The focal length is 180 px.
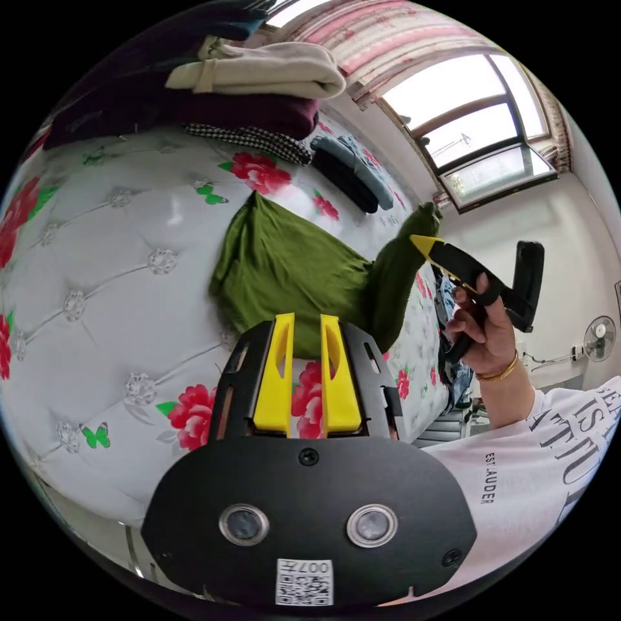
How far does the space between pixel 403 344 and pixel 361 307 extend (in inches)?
8.72

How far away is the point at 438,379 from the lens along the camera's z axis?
25.50 inches

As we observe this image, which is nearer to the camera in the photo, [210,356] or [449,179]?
[210,356]

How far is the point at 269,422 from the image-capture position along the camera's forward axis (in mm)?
61

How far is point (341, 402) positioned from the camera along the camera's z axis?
6.9 cm

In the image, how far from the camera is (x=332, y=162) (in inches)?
15.68

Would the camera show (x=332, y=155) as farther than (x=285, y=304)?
Yes

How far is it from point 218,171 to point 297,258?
209mm

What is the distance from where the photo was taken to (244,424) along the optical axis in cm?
5.9

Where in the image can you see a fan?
(598, 336)

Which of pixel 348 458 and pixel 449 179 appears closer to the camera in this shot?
pixel 348 458

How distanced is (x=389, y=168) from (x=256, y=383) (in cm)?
201.0

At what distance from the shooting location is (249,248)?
22.3cm

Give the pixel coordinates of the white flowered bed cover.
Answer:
(116, 272)

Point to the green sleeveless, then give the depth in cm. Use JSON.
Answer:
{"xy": [284, 265], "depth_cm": 25.2}

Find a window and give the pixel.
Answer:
[479,123]

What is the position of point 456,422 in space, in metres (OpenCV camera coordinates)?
(1.383, 1.025, 1.220)

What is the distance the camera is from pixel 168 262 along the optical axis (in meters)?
0.162

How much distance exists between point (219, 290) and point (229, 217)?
0.376 feet

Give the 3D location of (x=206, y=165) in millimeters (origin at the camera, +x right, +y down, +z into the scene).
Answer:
(-175, -248, 210)

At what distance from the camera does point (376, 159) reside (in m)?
1.122
